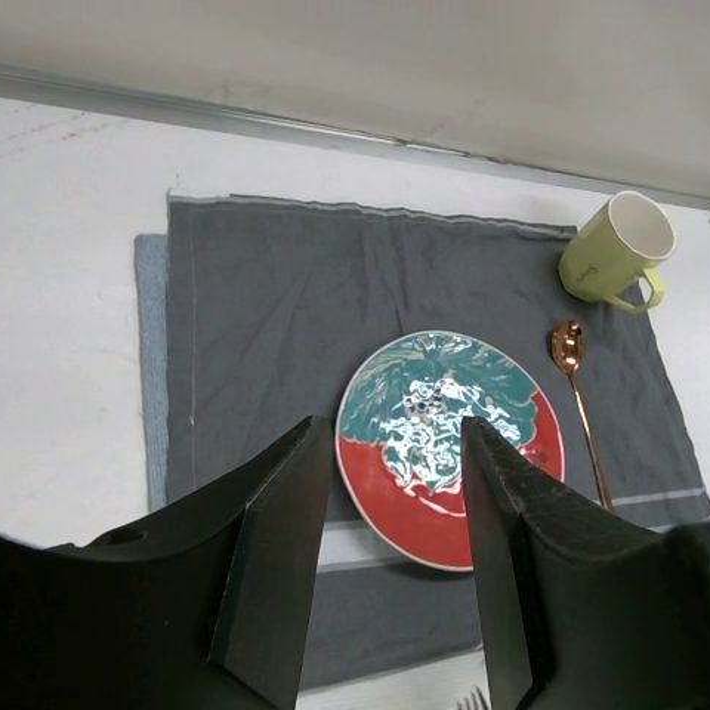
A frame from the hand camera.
Distance from the fingertips to the grey placemat @ [287, 292]: 40.6 cm.
The distance separating the plate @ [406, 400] from the fingertips is 37.7 cm.
